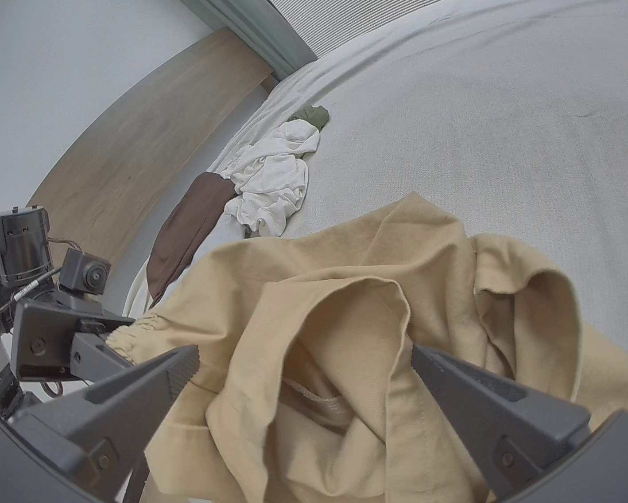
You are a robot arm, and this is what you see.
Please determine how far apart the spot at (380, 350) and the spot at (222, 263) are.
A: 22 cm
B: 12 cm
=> B
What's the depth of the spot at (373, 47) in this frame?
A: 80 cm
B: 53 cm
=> B
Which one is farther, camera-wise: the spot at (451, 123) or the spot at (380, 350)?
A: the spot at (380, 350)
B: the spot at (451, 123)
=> B
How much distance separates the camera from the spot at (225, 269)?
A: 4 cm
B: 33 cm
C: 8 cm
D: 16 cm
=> D
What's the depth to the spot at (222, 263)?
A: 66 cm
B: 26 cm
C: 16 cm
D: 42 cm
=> C
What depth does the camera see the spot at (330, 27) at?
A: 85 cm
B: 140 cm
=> A
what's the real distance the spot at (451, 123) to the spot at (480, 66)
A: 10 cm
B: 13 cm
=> B
